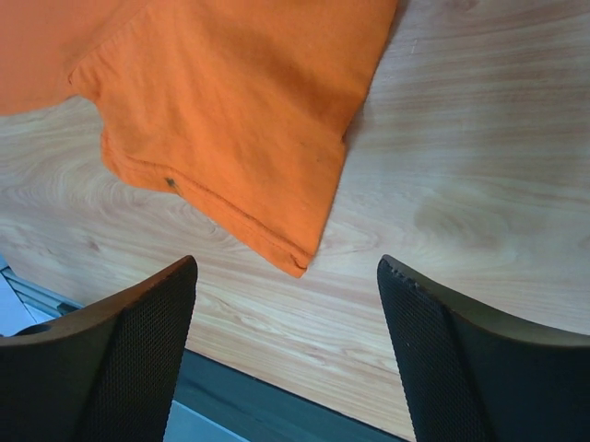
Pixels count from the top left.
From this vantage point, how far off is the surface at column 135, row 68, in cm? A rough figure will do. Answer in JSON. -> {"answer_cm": 20}
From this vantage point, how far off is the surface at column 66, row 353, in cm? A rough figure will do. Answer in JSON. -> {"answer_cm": 6}
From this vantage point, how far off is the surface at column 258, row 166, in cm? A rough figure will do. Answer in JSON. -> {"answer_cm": 19}
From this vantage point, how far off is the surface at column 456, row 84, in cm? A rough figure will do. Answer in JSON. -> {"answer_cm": 12}
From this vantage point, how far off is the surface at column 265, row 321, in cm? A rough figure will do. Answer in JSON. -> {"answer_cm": 26}
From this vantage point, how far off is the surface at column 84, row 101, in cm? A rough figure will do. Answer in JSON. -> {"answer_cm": 25}
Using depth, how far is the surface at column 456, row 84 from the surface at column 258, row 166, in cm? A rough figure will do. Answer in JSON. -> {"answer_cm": 10}
